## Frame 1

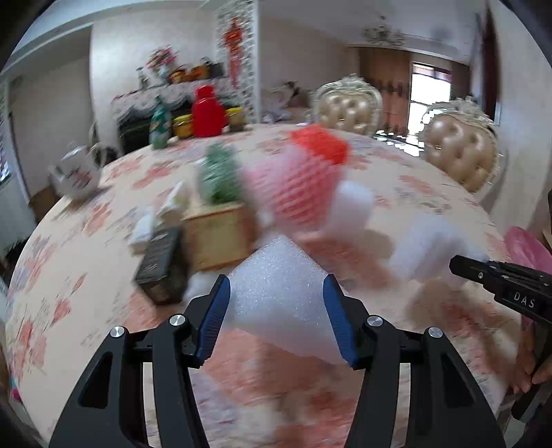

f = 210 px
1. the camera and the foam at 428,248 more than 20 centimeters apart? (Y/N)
N.
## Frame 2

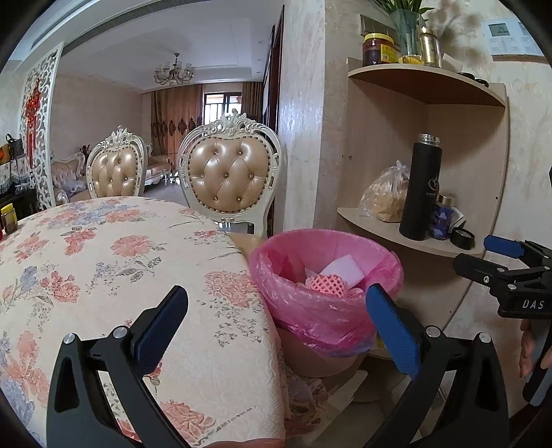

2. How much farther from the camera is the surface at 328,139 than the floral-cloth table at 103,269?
22.0 centimeters.
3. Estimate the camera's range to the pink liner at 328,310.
23.1 centimeters.
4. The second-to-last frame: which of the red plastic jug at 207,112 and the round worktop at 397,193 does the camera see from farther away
The red plastic jug.
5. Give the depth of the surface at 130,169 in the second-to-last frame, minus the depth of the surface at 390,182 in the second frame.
13.6 centimeters.
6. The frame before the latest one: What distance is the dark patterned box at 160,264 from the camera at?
17.8 centimeters.
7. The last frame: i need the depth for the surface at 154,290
25.4 centimeters.
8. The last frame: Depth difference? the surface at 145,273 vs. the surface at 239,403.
15.4 centimeters.
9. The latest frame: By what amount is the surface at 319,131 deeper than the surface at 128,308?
29.7 centimeters.
